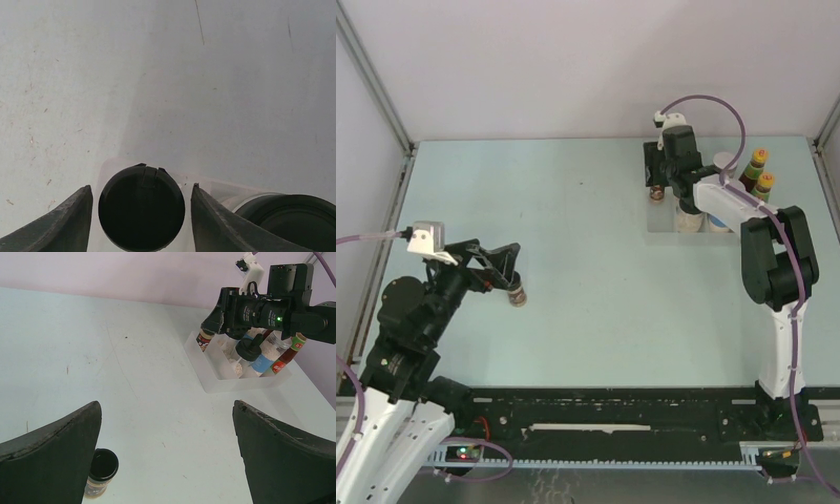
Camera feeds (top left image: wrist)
Can you tell how far the tiny dark jar at (141, 213) is from the camera?
Approximately 13.3 cm.
The tiny dark jar at (141, 213): how wide?
Probably around 4.1 cm.
